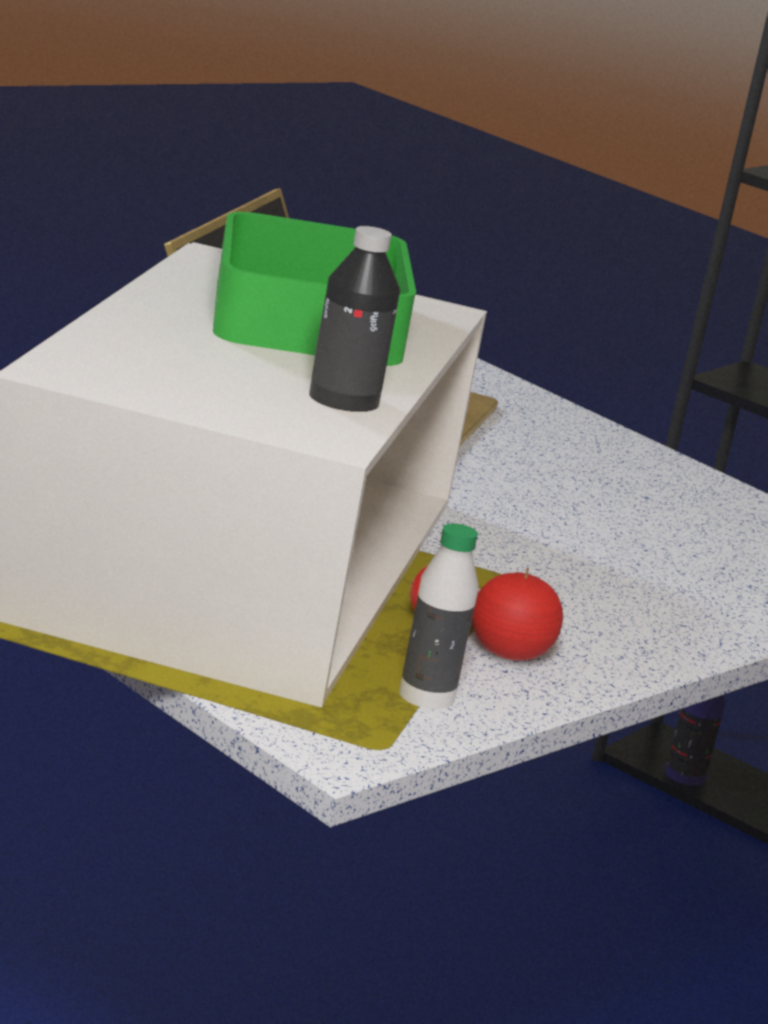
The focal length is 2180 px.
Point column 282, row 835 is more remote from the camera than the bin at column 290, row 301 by 3.5ft.
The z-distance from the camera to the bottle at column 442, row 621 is 6.0ft.
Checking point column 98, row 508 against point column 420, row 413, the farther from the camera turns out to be point column 420, row 413.
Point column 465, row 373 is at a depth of 7.3ft.
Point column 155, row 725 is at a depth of 10.7ft.
